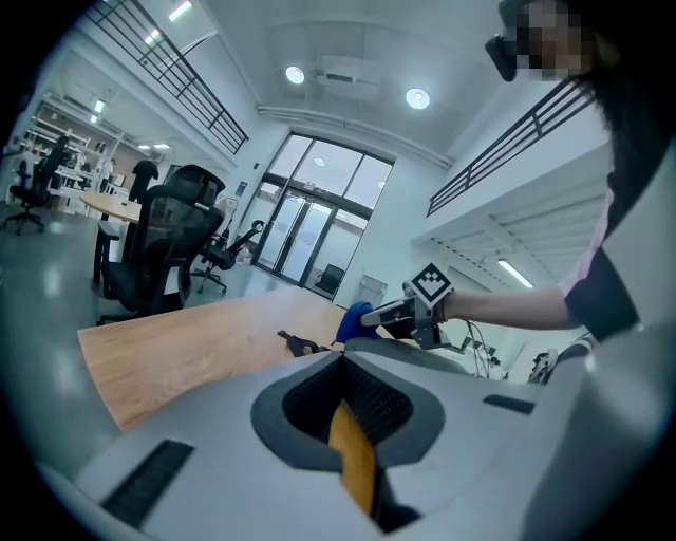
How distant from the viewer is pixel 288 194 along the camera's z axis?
4.364 m

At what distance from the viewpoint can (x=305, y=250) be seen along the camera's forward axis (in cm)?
431.5

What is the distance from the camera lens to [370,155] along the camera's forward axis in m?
4.227

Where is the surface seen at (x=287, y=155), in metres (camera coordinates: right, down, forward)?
(-1.688, -3.750, 4.390)

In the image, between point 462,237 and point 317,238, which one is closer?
point 462,237

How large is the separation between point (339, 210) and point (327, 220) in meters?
0.429

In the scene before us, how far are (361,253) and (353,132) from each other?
3.657 metres

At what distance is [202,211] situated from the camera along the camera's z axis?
629mm

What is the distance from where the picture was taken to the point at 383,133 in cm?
346.9

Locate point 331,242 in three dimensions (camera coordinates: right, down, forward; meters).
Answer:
(-0.238, -0.781, 4.297)

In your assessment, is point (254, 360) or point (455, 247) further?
point (455, 247)

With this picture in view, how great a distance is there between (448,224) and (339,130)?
4.189 m

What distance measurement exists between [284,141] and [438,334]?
6.393 m

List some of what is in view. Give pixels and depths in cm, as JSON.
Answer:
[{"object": "cloth", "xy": [357, 316], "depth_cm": 32.9}]

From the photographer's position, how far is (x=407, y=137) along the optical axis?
11.031 ft

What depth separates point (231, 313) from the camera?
39.6cm

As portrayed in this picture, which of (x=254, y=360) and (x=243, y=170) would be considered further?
(x=243, y=170)

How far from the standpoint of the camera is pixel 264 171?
429.5 centimetres
